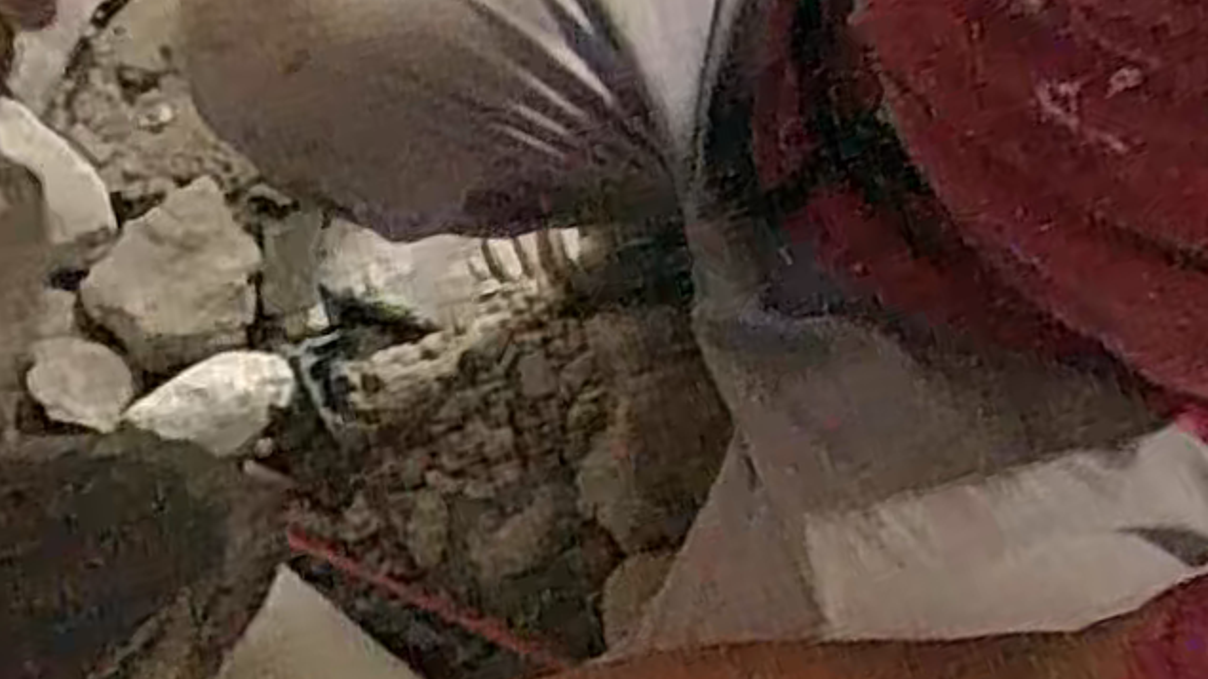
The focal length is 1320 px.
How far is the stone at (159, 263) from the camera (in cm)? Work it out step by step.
Edges: (80, 286), (256, 286)
Physical span ≈ 10.8 cm
Span in pixels = 256 − 80 = 176 px
Distance = focal length × physical span / span in pixels = 1320 × 10.8 / 176 = 81.0 cm
